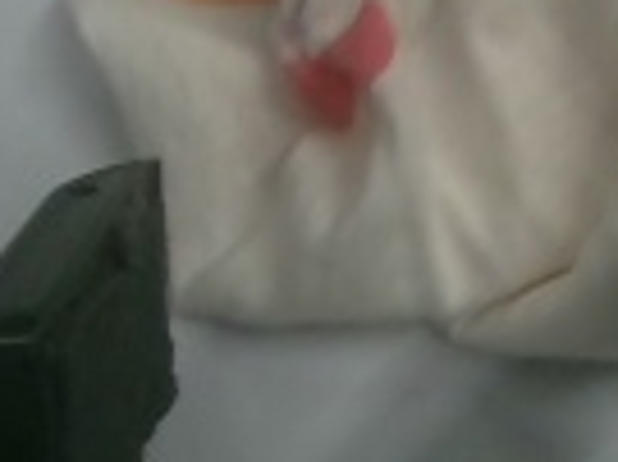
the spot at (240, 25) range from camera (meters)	0.124
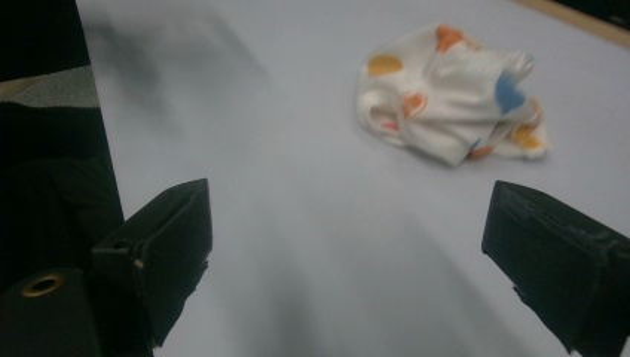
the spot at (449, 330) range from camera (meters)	0.163
